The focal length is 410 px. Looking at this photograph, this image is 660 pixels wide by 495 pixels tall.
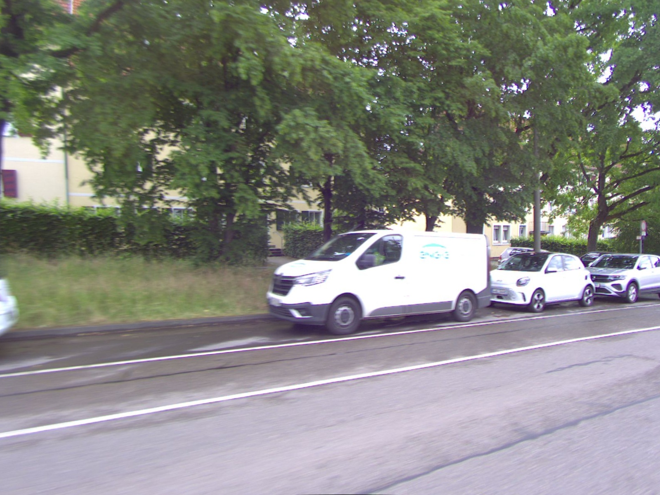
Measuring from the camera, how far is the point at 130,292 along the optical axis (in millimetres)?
8899

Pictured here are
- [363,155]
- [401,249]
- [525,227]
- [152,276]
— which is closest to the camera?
[401,249]

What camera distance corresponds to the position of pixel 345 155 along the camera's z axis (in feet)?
32.0

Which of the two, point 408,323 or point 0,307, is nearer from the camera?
point 0,307

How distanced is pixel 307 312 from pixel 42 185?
19.8m

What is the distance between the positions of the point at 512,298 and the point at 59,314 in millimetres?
10140

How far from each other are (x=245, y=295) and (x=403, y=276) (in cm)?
418

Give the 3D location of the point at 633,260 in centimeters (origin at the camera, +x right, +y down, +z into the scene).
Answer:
(1007, 42, 1299)

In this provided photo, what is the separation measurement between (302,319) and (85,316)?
4.15 meters

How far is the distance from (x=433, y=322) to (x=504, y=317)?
1.98 m

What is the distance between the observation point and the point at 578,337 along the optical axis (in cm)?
690

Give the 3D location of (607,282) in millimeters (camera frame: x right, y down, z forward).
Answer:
(8859, 1082, 12531)

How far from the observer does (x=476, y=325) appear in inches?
322

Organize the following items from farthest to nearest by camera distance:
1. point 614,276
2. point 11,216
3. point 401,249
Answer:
point 11,216, point 614,276, point 401,249

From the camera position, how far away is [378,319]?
28.3 feet

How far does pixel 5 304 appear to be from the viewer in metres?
6.26

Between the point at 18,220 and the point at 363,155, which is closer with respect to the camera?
the point at 363,155

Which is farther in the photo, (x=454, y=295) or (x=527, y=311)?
(x=527, y=311)

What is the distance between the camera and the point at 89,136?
842 cm

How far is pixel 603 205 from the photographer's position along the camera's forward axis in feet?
80.0

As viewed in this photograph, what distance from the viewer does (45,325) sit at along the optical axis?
24.4ft

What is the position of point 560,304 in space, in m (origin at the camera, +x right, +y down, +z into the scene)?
(6.50, 1.54, 11.12)

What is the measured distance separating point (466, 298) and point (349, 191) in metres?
6.87
